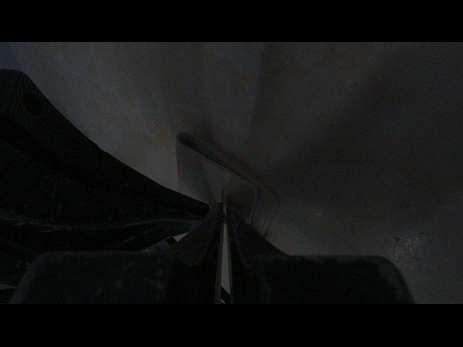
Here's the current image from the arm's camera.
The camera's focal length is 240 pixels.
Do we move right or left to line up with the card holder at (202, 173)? Left
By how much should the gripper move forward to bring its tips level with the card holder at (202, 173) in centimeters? About 2 cm
